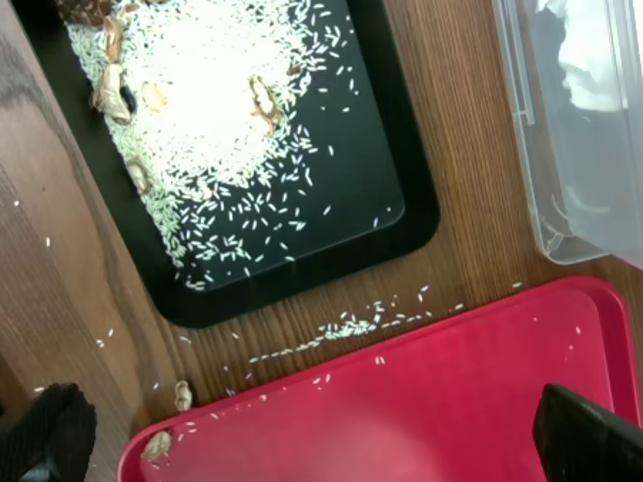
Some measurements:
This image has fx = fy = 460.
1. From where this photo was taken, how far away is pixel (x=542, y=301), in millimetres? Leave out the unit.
361
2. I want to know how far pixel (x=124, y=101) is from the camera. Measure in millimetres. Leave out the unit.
288
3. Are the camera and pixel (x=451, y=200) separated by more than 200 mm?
yes
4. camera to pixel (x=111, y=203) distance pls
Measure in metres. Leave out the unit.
0.283
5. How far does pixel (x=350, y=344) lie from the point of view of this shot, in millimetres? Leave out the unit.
351
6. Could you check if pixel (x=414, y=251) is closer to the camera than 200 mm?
no
